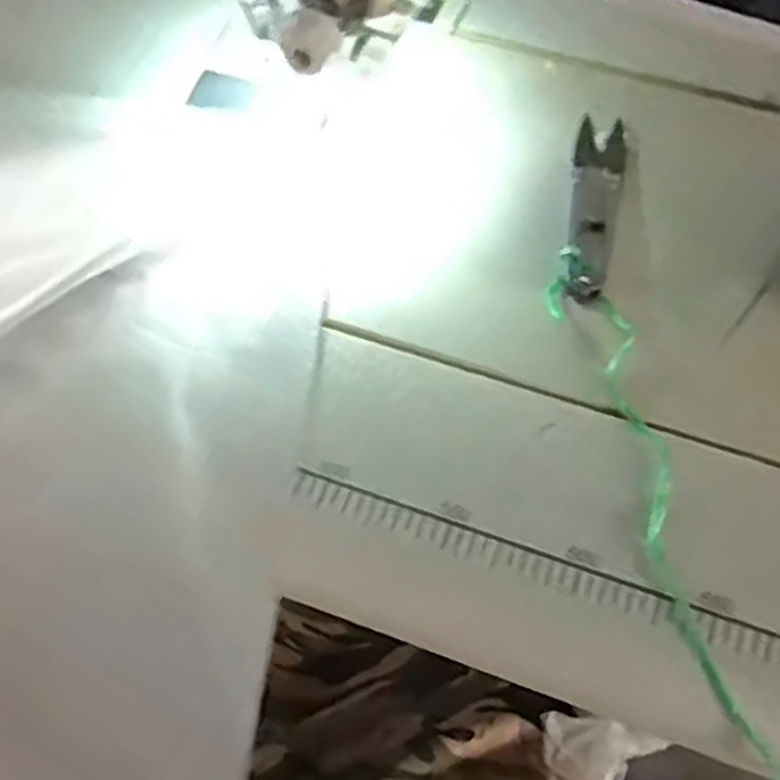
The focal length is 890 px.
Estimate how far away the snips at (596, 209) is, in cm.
38.4
